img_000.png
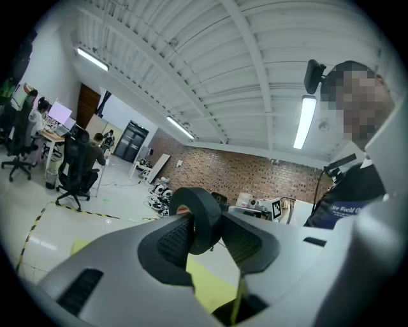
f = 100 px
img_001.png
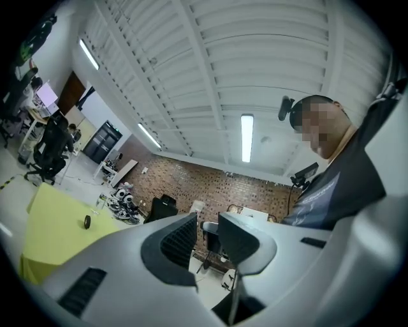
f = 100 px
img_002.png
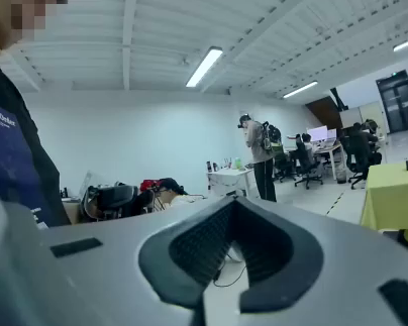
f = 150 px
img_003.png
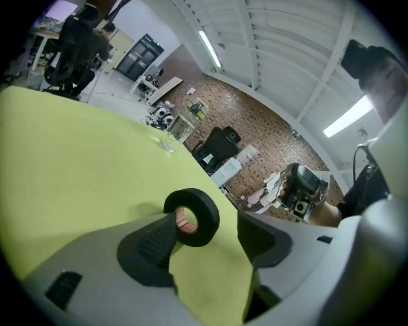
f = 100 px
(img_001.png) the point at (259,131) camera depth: 180 cm
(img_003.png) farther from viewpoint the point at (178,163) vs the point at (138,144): the point at (178,163)
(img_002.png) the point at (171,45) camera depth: 198 cm
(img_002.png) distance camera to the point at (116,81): 277 cm
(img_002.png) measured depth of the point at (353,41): 159 cm
